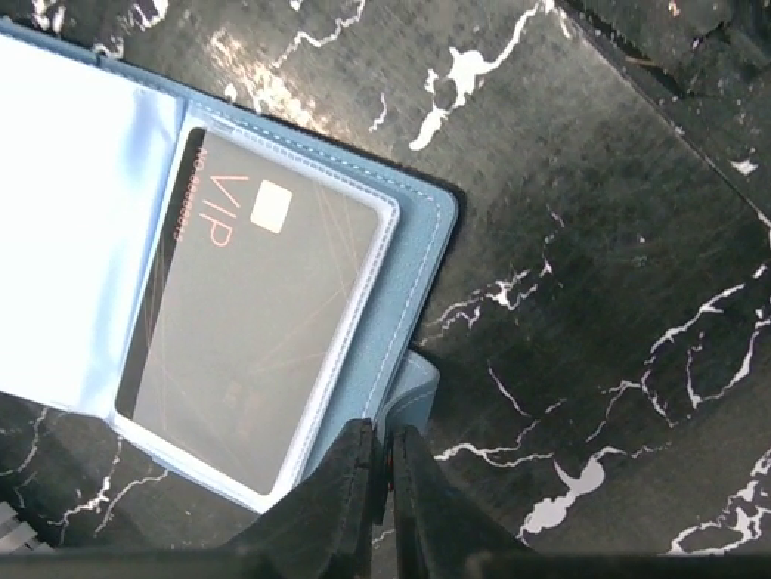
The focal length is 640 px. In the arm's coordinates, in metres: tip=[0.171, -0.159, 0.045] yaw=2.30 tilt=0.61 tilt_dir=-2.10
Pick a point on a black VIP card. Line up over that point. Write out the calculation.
Black VIP card: at (268, 235)
Spot straight below the gripper: (400, 403)
Error right in the picture ≈ -0.034 m
Error up in the picture ≈ 0.043 m
Picture right, in the arm's axes = (cos(yaw), sin(yaw)) = (cos(2.30), sin(2.30)) = (-0.666, 0.746)
Picture up, in the arm's axes = (-sin(yaw), cos(yaw)) = (-0.746, -0.666)
Move = error right × picture right + error up × picture up = -0.034 × (-0.666, 0.746) + 0.043 × (-0.746, -0.666) = (-0.009, -0.054) m
Target = tip + move = (0.171, -0.159) + (-0.009, -0.054) = (0.162, -0.213) m
Length of the move = √((-0.009)² + (-0.054)²) = 0.055 m
Lined up before moving (within 0.02 m)? 0.055 ≥ 0.02, so no
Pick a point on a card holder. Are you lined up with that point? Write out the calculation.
Card holder: at (6, 306)
Spot straight below the gripper: (400, 403)
Error right in the picture ≈ -0.110 m
Error up in the picture ≈ 0.022 m
Picture right, in the arm's axes = (cos(yaw), sin(yaw)) = (cos(2.30), sin(2.30)) = (-0.666, 0.746)
Picture up, in the arm's axes = (-sin(yaw), cos(yaw)) = (-0.746, -0.666)
Move = error right × picture right + error up × picture up = -0.110 × (-0.666, 0.746) + 0.022 × (-0.746, -0.666) = (0.057, -0.097) m
Target = tip + move = (0.171, -0.159) + (0.057, -0.097) = (0.228, -0.256) m
Length of the move = √(0.057² + (-0.097)²) = 0.113 m
Lined up (within 0.02 m)? 0.113 ≥ 0.02, so no
